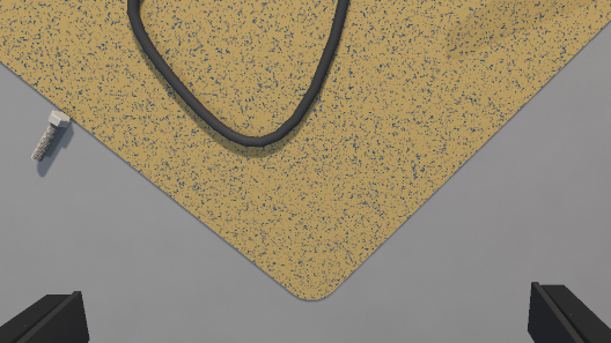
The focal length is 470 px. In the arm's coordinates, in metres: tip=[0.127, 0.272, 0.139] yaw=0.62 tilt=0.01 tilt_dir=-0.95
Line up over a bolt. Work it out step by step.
Bolt: at (50, 134)
Where the gripper would land: (335, 151)
Error right in the picture ≈ -0.130 m
Error up in the picture ≈ 0.011 m
Picture right, in the arm's axes = (cos(yaw), sin(yaw)) = (cos(0.62), sin(0.62)) = (0.814, 0.581)
Picture up, in the arm's axes = (-sin(yaw), cos(yaw)) = (-0.581, 0.814)
Move = error right × picture right + error up × picture up = -0.130 × (0.814, 0.581) + 0.011 × (-0.581, 0.814) = (-0.112, -0.067) m
Goal = tip + move = (0.127, 0.272) + (-0.112, -0.067) = (0.015, 0.205) m
Length of the move = √((-0.112)² + (-0.067)²) = 0.131 m
Lined up before the move (within 0.02 m)? 0.131 ≥ 0.02, so no
